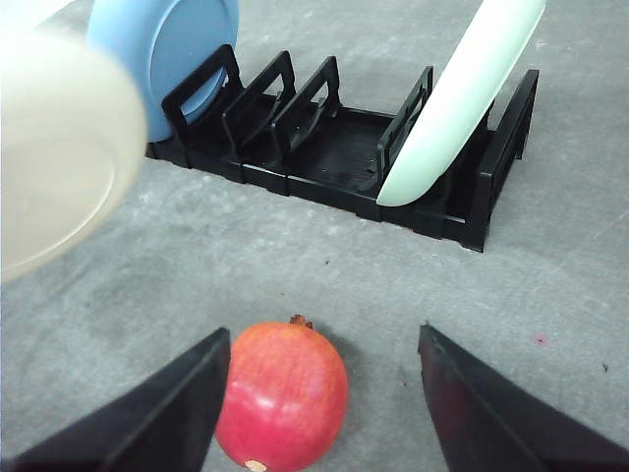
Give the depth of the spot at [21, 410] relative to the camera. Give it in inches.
13
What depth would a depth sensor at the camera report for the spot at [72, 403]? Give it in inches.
12
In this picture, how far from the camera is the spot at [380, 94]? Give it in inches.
19
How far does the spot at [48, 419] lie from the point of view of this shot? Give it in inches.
12
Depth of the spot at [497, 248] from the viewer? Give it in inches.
13
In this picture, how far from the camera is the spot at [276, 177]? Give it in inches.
16
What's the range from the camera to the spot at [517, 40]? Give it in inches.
9
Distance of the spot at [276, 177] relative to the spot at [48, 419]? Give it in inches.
10
